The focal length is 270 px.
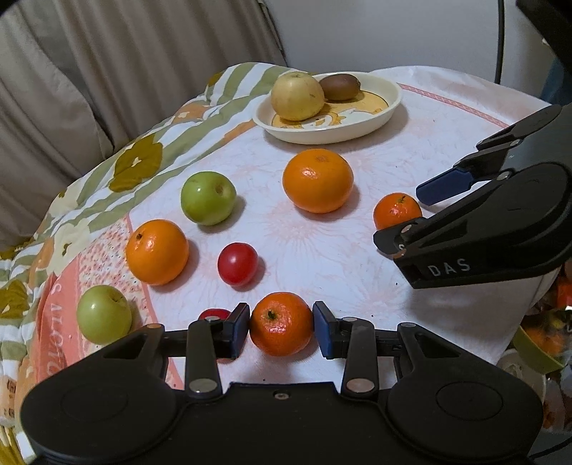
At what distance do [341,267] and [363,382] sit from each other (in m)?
0.133

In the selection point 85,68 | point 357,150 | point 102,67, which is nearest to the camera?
point 357,150

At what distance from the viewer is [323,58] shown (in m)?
1.044

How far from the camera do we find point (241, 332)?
4.83 inches

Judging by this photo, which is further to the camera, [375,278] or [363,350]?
[375,278]

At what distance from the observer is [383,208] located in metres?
0.179

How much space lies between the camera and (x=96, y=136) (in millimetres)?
894

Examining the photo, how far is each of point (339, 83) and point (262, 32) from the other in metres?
1.227

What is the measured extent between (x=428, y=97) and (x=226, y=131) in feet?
2.031

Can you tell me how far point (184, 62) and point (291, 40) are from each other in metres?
0.568

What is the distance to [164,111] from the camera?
3.780 feet

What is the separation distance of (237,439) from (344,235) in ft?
0.594

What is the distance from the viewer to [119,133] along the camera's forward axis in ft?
3.376

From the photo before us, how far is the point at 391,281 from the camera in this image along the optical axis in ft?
0.567

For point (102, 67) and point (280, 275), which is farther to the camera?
point (102, 67)

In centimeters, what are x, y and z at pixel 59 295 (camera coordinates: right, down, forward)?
(-30.8, 6.6, 27.1)

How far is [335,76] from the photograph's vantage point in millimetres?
323

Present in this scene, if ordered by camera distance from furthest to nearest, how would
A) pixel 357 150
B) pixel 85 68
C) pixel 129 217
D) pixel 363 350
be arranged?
pixel 85 68, pixel 129 217, pixel 357 150, pixel 363 350

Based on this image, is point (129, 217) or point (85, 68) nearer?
point (129, 217)

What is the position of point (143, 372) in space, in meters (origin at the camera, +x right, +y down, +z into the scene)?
(-0.039, 0.035, 0.062)

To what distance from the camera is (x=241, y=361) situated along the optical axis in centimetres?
17.0

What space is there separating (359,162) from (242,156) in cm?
14.9

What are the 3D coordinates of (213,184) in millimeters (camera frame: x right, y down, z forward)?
(-62, -59, 234)
